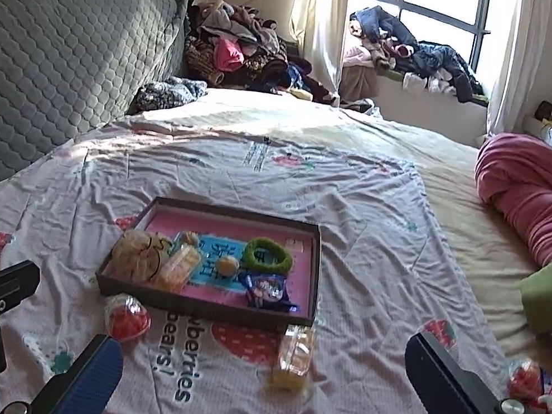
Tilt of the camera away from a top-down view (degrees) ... 61 deg
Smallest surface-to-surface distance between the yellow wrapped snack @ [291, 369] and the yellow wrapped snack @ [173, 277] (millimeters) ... 154 mm
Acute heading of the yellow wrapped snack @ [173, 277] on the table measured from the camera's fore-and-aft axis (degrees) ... 15 deg
